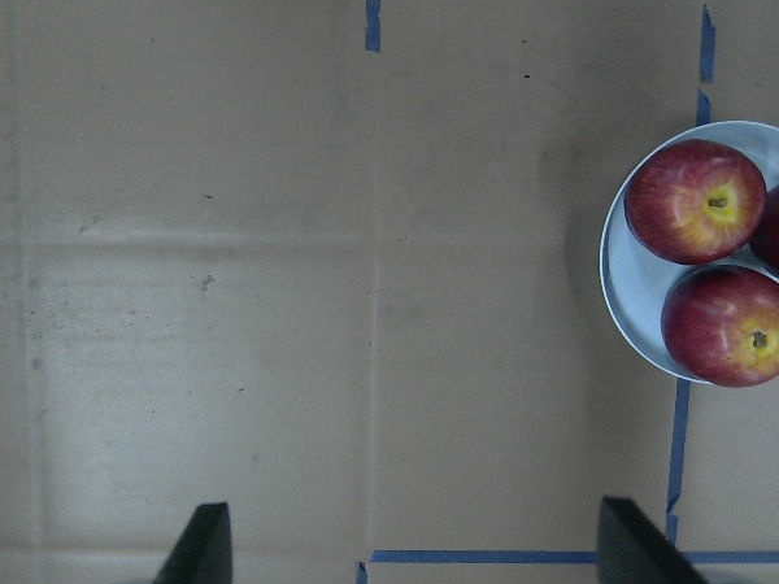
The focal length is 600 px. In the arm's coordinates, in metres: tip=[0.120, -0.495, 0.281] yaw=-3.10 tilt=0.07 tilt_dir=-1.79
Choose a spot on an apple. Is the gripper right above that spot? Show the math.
Apple: pixel (696, 196)
Spot straight below the gripper: (377, 358)
Gap right in the picture ≈ 0.190 m
Gap up in the picture ≈ 0.104 m
Picture right, in the arm's axes = (cos(yaw), sin(yaw)) = (cos(-3.10), sin(-3.10)) = (-0.999, -0.042)
Picture up, in the arm's axes = (-sin(yaw), cos(yaw)) = (0.042, -0.999)
Move = gap right × picture right + gap up × picture up = 0.190 × (-0.999, -0.042) + 0.104 × (0.042, -0.999) = (-0.185, -0.112) m
New position = tip + move = (0.120, -0.495) + (-0.185, -0.112) = (-0.065, -0.607) m
Length of the move = √((-0.185)² + (-0.112)²) = 0.216 m
Lined up (within 0.02 m)? 0.216 ≥ 0.02, so no
